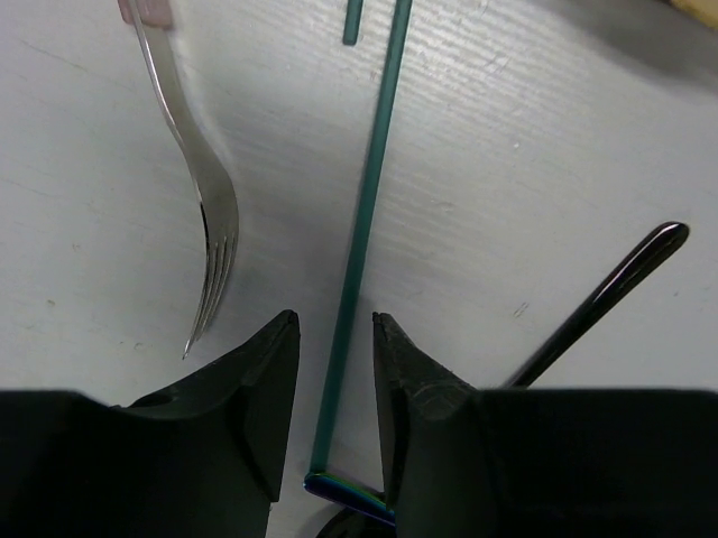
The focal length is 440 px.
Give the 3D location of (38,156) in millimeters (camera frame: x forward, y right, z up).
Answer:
(141, -101, 38)

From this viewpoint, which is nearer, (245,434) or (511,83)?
(245,434)

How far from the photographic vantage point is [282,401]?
109 millimetres

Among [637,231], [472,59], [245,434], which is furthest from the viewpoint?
[637,231]

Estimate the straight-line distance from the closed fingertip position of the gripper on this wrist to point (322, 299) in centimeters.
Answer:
1.4

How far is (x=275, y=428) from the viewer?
101 mm

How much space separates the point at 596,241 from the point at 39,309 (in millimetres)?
202

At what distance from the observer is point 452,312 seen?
0.163 meters

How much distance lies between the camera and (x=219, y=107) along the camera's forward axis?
5.38 inches

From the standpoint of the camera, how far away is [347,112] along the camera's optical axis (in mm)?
138

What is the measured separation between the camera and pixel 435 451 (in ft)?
0.148

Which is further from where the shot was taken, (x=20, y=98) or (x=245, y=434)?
(x=20, y=98)

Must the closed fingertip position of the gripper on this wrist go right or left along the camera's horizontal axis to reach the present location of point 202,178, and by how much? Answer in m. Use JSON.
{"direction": "left", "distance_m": 0.043}

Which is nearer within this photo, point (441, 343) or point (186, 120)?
point (186, 120)

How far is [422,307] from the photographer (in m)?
0.162

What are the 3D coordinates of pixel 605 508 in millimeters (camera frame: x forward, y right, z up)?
(29, 17, -16)

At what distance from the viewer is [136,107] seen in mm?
136

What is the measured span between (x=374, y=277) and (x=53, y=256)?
113mm

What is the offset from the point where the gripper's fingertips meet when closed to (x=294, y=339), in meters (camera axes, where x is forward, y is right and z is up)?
(-0.020, -0.011, -0.003)

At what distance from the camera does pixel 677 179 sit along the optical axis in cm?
14.8

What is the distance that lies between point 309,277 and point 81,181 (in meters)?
0.082

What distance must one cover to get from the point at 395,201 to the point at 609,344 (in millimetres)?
102

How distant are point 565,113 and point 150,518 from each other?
0.151 meters

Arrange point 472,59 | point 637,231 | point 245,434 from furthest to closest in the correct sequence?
point 637,231 > point 472,59 > point 245,434

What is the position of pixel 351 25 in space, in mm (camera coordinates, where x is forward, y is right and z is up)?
(129, 0, 73)

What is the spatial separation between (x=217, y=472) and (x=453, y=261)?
0.373ft

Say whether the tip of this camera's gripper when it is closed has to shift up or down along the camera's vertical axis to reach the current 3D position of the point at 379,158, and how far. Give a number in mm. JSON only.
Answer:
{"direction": "up", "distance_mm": 54}
